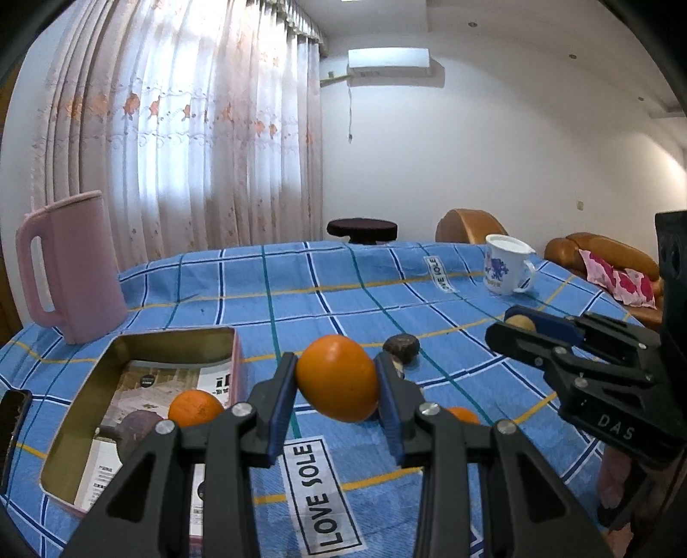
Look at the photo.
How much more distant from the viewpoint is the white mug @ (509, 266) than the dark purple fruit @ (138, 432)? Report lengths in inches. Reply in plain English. The offset in depth of the white mug @ (509, 266) relative to the dark purple fruit @ (138, 432) is 11.5 inches.
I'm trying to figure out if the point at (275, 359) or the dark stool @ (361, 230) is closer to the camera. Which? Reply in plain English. Of the point at (275, 359) and the dark stool @ (361, 230), the camera is closer to the point at (275, 359).
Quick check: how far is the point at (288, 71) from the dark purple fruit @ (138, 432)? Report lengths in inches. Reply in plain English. The distance separating the point at (288, 71) and the dark purple fruit @ (138, 432) is roughly 94.4 inches.
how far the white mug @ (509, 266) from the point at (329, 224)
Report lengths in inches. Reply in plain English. A string stretched from the white mug @ (509, 266) to the point at (329, 224) would measure 74.2 inches.
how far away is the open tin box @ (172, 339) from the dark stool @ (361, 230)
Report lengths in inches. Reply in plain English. The 3D distance between the dark stool @ (361, 230) and the open tin box @ (172, 339) comes to 77.5 inches.
